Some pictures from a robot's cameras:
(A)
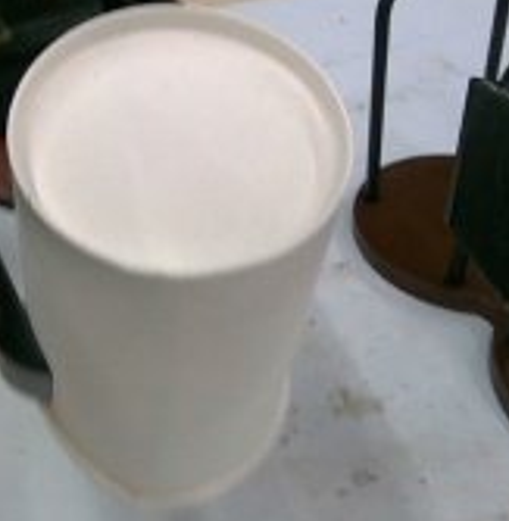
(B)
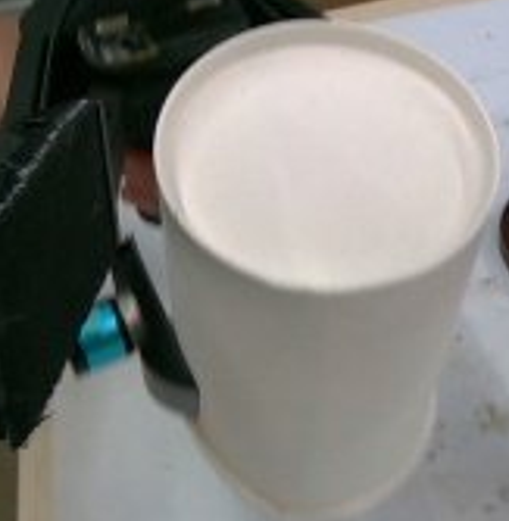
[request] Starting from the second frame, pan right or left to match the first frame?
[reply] right
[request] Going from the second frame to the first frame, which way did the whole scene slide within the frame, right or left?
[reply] left
